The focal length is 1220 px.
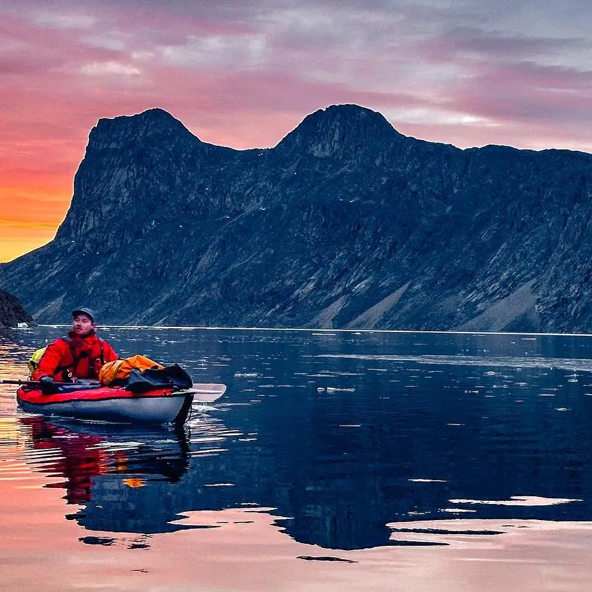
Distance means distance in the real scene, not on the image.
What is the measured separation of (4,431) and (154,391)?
3962 mm

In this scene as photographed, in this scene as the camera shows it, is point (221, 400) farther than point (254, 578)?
Yes

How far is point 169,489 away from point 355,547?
20.0 ft

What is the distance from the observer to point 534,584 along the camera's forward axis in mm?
12681

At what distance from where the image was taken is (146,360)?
3394 centimetres

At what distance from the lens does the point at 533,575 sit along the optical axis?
13185 mm

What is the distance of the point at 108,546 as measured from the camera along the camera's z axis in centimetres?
1450

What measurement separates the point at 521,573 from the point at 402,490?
755cm

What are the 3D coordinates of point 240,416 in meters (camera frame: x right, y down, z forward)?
(-1.71, 3.70, 37.70)

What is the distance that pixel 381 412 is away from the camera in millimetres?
40005

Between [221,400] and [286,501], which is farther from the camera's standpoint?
[221,400]

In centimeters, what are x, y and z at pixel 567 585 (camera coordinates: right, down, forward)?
(276, 295, 1268)

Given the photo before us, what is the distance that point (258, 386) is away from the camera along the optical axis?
182ft

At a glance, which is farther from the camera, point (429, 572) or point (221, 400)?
point (221, 400)

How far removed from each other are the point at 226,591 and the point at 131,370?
21324mm

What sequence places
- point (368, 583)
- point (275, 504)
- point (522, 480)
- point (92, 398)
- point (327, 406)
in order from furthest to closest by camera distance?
point (327, 406) > point (92, 398) > point (522, 480) > point (275, 504) > point (368, 583)

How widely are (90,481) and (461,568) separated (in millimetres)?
9308

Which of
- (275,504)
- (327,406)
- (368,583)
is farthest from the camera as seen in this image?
(327,406)

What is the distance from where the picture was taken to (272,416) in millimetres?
37701

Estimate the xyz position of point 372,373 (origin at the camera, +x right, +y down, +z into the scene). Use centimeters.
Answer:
(444, 452, 7183)

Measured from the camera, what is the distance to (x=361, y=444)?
29.0m

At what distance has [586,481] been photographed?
74.4 feet

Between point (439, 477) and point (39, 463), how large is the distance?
782cm
